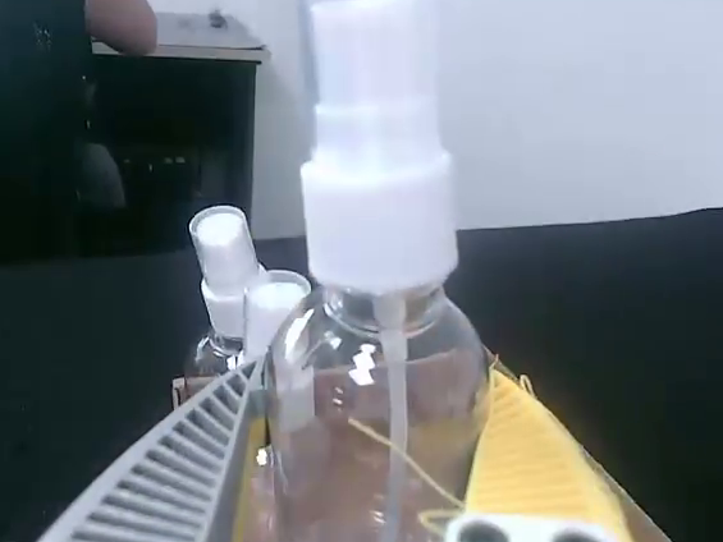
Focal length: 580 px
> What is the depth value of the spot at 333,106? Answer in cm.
7.8 centimetres
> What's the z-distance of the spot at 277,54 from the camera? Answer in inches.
63.9 inches
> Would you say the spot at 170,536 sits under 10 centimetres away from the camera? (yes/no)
yes
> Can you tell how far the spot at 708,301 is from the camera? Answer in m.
0.508 metres
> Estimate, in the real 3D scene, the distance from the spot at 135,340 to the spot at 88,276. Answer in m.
0.093 metres
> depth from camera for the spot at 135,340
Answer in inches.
14.2 inches
